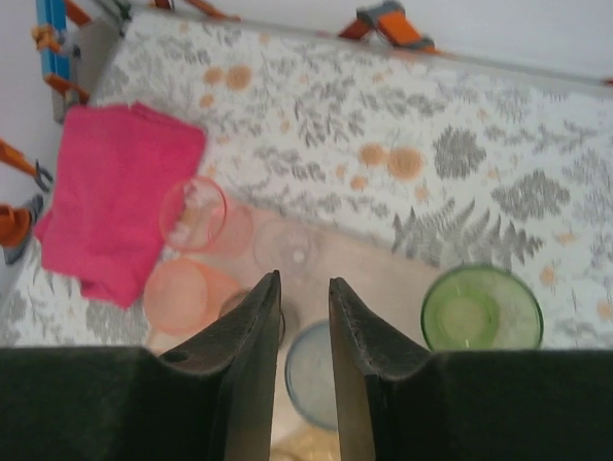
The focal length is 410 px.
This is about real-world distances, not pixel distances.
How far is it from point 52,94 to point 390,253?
584 mm

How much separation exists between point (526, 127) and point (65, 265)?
1.922 ft

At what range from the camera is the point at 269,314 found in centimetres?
10.5

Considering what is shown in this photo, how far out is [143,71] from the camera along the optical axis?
24.14 inches

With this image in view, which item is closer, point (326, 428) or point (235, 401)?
point (235, 401)

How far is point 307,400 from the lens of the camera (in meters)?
0.32

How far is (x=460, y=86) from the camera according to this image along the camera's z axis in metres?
0.47

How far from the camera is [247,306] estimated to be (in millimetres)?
109

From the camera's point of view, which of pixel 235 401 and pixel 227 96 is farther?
pixel 227 96

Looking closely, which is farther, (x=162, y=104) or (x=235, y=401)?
(x=162, y=104)

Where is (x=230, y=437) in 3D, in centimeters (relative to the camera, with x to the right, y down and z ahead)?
(-1.2, 3.2, 6.3)

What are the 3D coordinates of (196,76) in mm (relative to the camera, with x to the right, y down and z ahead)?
(-159, -221, 583)

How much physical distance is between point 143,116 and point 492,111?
1.436ft

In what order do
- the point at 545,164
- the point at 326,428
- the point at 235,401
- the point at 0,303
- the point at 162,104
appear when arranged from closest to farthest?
the point at 235,401
the point at 326,428
the point at 545,164
the point at 162,104
the point at 0,303

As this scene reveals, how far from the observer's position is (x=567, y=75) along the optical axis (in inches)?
17.60

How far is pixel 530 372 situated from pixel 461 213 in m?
0.44

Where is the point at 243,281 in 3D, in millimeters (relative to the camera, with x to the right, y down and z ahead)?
(-77, 62, 499)

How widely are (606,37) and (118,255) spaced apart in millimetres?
588

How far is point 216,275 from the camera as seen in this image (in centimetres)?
43.6

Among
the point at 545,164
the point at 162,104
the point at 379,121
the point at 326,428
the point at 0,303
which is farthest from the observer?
the point at 0,303

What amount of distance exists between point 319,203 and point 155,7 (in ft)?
1.46

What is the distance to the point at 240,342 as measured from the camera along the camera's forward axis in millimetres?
84

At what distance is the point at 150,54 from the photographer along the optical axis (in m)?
0.62
